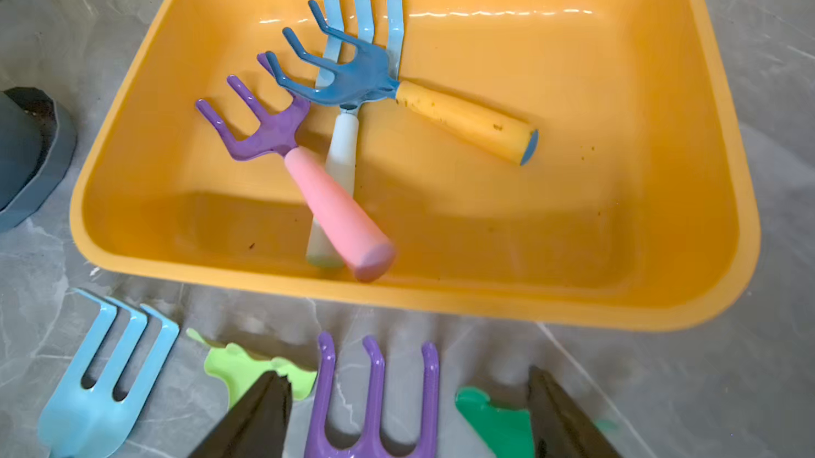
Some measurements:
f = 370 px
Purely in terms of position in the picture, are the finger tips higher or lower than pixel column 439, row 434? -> higher
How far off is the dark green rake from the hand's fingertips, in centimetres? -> 14.0cm
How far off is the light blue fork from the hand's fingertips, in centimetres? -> 27.9cm
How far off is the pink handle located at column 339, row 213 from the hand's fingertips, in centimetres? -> 11.6cm
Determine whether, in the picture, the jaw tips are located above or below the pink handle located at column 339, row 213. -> below
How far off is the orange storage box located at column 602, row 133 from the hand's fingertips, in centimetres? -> 23.1cm
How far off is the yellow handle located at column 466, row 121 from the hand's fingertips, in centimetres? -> 18.9cm
